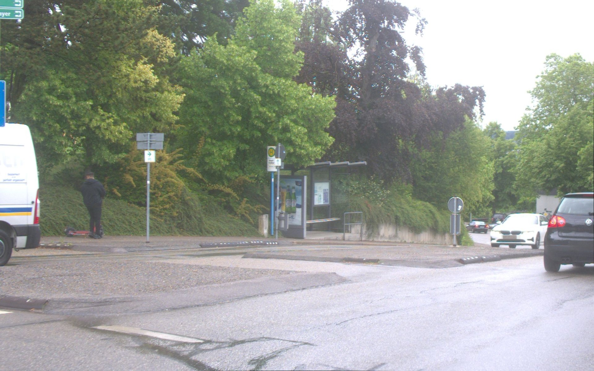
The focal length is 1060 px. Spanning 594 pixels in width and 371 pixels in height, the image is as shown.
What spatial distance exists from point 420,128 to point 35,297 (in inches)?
1480

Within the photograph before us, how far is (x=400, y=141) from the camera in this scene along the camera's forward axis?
4801cm

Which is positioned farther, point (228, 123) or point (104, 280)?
point (228, 123)

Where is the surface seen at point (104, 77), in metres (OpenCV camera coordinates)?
(-5.47, -2.99, 30.46)

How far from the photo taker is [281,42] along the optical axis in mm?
38304

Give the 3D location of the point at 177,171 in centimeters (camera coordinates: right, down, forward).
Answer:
(-372, -32, 3341)

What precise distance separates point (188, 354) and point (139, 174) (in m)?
24.5

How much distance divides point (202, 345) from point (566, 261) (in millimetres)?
10468

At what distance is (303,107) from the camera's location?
37.8 meters

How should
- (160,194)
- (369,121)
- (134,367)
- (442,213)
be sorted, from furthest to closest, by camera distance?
(442,213) → (369,121) → (160,194) → (134,367)

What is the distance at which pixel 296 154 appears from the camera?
123 feet

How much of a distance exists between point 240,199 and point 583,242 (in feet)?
70.9

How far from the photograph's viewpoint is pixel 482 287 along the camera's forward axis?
15.8 meters

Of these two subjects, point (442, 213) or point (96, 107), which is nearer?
point (96, 107)

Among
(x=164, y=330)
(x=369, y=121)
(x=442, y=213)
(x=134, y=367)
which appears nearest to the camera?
(x=134, y=367)

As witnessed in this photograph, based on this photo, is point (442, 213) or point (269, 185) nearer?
point (269, 185)

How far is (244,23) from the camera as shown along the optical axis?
4721cm

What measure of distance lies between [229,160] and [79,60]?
7.18 meters

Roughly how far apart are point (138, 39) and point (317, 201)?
14656mm

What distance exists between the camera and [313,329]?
1047 centimetres

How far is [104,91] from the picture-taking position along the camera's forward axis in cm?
3276

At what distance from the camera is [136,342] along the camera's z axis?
950 cm

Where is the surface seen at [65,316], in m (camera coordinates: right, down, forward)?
(-2.41, 1.41, 11.14)
